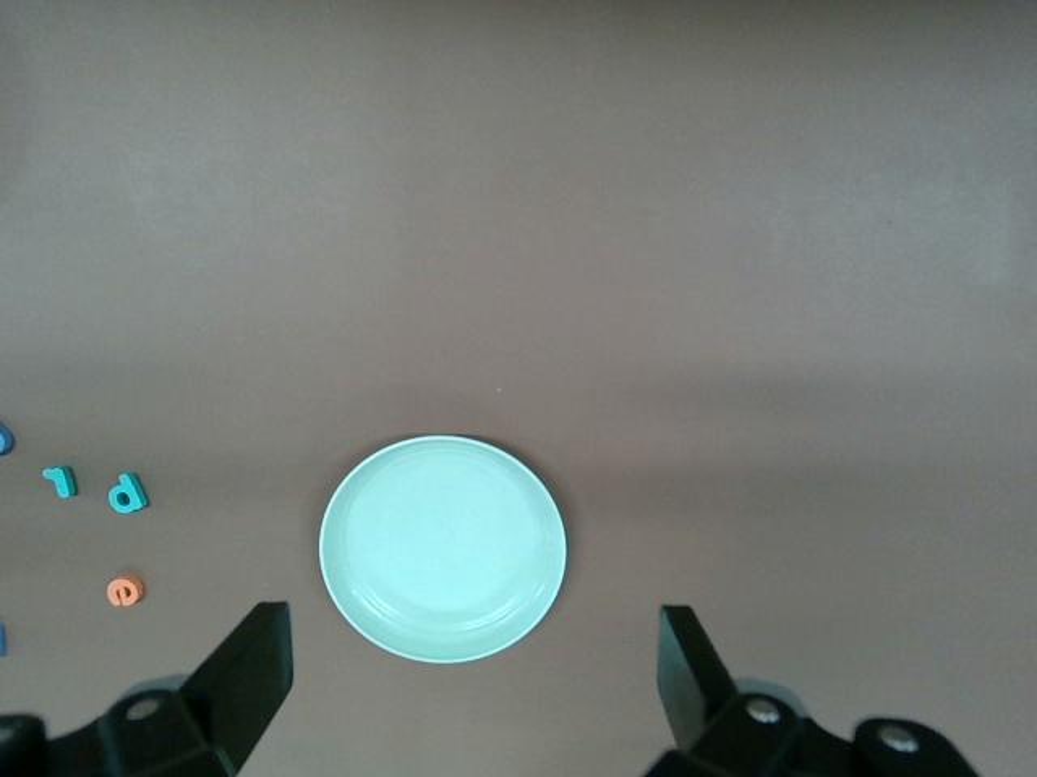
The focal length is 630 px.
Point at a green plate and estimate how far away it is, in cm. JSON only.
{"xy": [441, 549], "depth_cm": 52.6}
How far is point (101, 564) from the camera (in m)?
0.528
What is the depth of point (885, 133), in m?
0.469
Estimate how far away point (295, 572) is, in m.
0.533
